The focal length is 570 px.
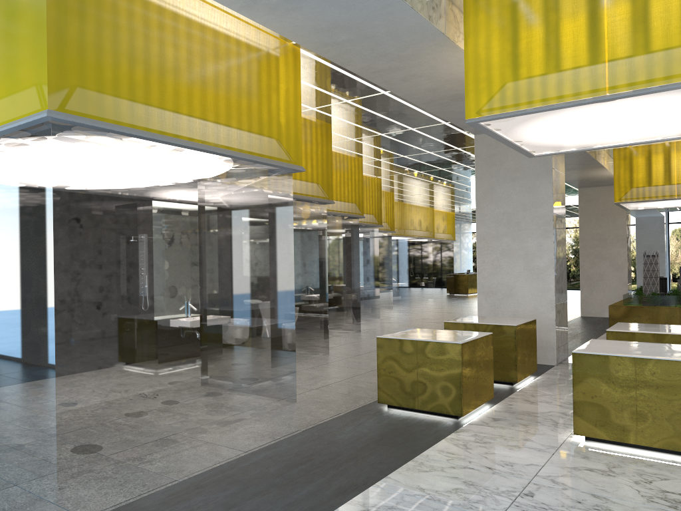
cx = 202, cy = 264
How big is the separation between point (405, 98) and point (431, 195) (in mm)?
21169

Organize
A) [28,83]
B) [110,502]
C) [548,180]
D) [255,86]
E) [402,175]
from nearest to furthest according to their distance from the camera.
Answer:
1. [110,502]
2. [28,83]
3. [255,86]
4. [548,180]
5. [402,175]

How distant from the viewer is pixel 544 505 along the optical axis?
17.5 feet

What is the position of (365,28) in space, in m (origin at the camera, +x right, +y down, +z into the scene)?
(2.14, -3.07, 7.41)

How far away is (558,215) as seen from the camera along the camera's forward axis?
1293 cm

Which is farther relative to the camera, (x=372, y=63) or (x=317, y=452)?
(x=372, y=63)

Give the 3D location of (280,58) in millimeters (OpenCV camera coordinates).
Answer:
(1254, -3289, 9068)

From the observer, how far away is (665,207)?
65.0ft

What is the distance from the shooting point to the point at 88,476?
6.24 metres

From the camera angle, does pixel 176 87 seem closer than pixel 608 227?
Yes

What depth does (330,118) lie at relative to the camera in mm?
14022

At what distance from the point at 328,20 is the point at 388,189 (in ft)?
71.5

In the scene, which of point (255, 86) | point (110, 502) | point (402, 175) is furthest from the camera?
point (402, 175)

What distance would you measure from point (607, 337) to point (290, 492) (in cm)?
696

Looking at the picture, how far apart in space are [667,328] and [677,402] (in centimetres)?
382

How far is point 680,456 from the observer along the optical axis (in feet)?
21.6

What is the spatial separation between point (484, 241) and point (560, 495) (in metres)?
9.03

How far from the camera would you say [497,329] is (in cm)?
1051

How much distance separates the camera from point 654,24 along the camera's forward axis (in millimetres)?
6152

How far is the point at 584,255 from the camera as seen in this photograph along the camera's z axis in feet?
77.9

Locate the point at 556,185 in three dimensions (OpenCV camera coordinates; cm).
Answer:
(805, -177, 1288)

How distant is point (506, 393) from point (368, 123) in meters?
7.53

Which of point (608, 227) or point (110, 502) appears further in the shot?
point (608, 227)
